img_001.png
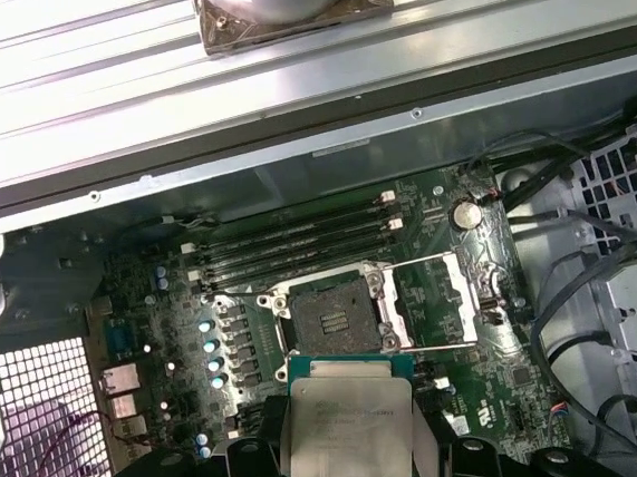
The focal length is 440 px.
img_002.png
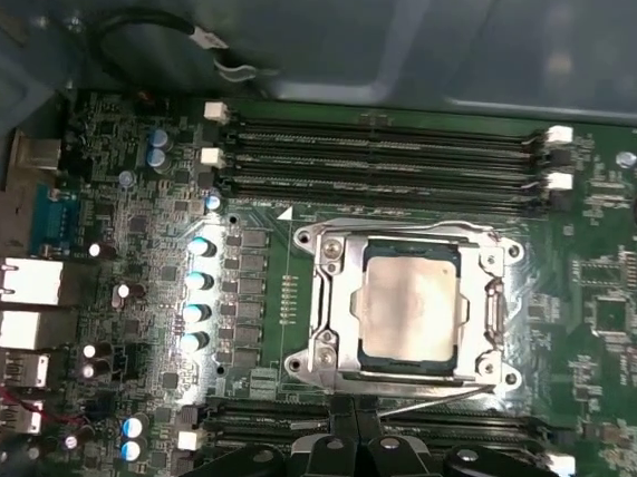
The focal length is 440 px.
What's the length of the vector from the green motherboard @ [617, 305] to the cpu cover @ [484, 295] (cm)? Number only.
6.3
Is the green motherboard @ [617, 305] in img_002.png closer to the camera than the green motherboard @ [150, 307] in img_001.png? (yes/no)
yes
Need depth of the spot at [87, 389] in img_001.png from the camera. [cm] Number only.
28.3
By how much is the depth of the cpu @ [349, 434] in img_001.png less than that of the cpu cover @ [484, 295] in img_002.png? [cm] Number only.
3.6
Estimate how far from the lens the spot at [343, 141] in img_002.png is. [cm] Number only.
20.1
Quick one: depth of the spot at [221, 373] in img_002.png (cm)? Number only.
19.0
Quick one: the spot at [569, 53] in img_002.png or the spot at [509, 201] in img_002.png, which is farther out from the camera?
spot at [509, 201] in img_002.png
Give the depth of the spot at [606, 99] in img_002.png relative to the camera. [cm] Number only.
18.6
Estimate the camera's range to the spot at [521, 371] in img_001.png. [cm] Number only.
31.5
